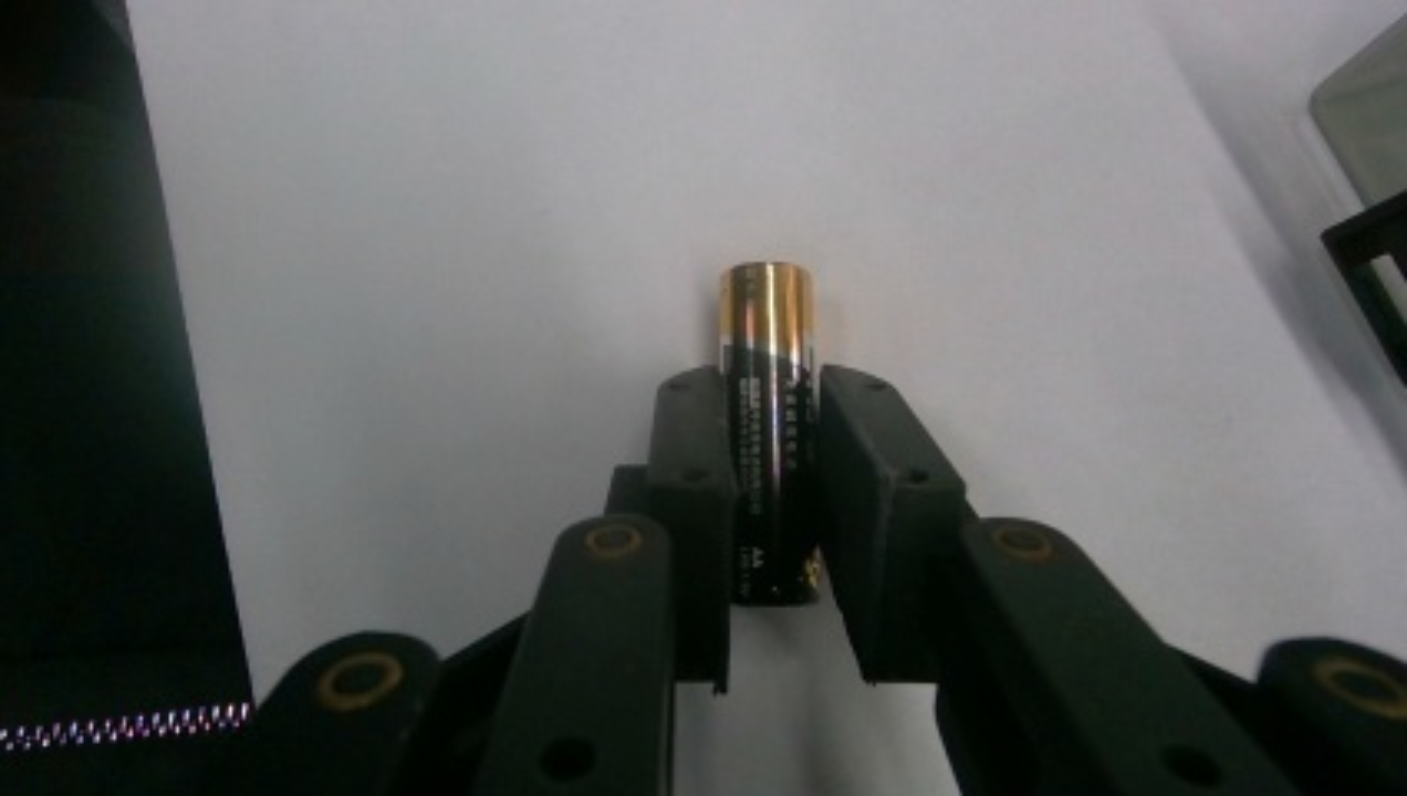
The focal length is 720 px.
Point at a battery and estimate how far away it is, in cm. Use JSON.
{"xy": [764, 303], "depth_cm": 9.3}
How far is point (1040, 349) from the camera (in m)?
0.11
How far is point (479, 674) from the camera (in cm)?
6.7
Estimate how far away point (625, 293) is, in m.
0.12
